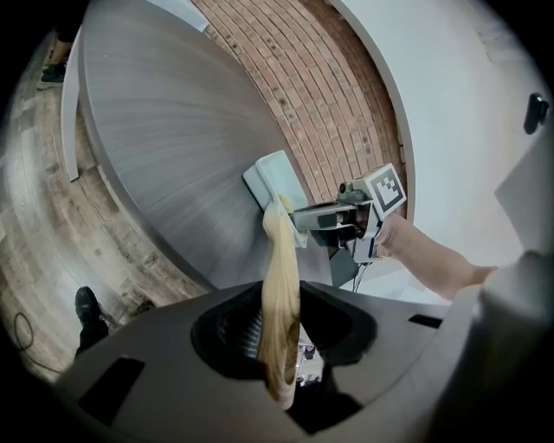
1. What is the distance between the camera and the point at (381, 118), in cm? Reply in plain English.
In camera coordinates, the point at (381, 118) has a depth of 52.3 cm.
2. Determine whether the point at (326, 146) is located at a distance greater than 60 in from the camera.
no
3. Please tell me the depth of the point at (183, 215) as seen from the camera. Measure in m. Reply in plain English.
From where the picture was taken, the point at (183, 215) is about 0.084 m away.
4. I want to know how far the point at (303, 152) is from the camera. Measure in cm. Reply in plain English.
Along the camera's viewing axis, the point at (303, 152) is 72.4 cm out.
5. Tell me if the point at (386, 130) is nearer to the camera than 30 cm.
no
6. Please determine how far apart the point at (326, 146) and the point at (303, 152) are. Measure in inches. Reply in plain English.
The distance from the point at (326, 146) to the point at (303, 152) is 5.6 in.
